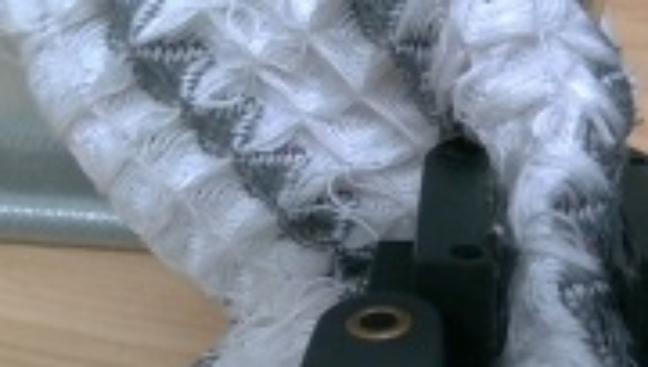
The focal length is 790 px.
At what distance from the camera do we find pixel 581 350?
2.94 inches

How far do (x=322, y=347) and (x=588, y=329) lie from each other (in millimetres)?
27

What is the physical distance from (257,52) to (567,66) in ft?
0.128

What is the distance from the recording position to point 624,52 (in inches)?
7.61

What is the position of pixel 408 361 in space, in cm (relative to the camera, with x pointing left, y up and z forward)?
(-0.7, -1.5, 6.8)

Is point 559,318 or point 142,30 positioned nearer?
point 559,318

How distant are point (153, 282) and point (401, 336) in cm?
10.0

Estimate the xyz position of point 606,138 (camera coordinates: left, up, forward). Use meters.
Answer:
(-0.034, 0.005, 0.090)

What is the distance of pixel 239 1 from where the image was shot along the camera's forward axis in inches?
3.98

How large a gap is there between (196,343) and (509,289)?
8.6cm

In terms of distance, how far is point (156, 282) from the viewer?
163 millimetres

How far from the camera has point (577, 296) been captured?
0.079 m

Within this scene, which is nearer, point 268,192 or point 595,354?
point 595,354

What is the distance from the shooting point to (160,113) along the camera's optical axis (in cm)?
10.8

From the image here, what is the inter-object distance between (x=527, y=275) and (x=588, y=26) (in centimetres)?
3.9

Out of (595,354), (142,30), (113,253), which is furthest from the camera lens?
(113,253)

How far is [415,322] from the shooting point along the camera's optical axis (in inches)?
2.86

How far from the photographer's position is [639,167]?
3.87 inches

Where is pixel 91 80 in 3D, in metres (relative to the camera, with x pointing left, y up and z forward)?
(0.029, 0.013, 0.106)

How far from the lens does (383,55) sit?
103mm

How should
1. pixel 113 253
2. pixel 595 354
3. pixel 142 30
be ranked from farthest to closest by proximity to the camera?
1. pixel 113 253
2. pixel 142 30
3. pixel 595 354

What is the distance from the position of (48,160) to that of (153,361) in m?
0.056

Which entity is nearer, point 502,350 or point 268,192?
point 502,350
